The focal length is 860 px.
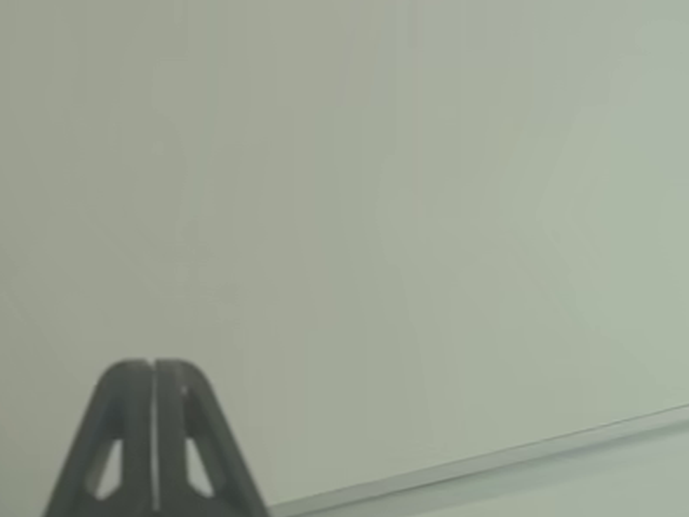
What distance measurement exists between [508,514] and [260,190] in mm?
547

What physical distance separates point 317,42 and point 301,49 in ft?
0.04

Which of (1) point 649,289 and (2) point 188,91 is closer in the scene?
(2) point 188,91

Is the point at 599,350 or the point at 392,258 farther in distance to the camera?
the point at 599,350

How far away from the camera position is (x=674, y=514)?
1.13 metres

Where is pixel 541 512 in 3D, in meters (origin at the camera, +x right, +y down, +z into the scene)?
(0.228, 0.302, 1.082)

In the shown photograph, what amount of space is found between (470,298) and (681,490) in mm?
418

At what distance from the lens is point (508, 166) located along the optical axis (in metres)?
0.81

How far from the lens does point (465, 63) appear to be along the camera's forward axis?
74.3 cm

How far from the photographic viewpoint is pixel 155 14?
0.66 meters

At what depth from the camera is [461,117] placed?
77.1 cm

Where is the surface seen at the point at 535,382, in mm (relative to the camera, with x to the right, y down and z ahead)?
(195, 131, 963)

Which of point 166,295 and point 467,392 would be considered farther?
point 467,392

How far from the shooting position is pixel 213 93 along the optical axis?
0.70 meters

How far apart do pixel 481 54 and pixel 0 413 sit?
57.4 cm

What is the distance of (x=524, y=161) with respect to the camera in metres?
0.81

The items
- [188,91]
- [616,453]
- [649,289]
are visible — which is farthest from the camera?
[616,453]

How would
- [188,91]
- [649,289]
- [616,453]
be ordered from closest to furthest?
[188,91] < [649,289] < [616,453]

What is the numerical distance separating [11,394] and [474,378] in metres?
0.48

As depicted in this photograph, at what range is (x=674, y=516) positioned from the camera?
1.13 metres

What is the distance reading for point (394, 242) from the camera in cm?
82.7

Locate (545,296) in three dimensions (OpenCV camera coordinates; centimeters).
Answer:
(19.2, 3.9, 90.2)

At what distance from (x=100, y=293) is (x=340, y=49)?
0.31 meters
